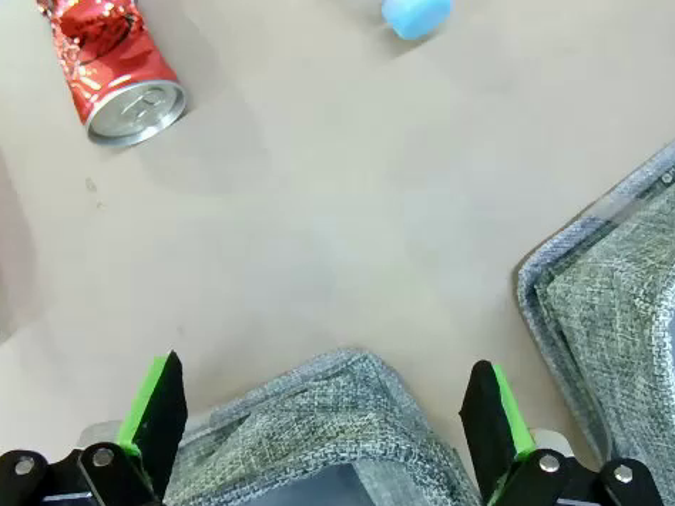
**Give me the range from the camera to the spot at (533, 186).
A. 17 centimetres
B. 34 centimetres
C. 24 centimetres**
C.

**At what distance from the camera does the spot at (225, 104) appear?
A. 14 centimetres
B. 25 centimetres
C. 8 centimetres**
B.

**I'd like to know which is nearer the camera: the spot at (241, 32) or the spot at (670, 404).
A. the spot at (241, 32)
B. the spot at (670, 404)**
B.

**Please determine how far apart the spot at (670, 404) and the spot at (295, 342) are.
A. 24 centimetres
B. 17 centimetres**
B.

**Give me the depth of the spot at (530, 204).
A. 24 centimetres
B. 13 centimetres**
A.

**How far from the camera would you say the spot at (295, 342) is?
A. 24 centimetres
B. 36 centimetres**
A.

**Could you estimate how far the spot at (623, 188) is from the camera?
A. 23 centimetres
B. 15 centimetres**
A.

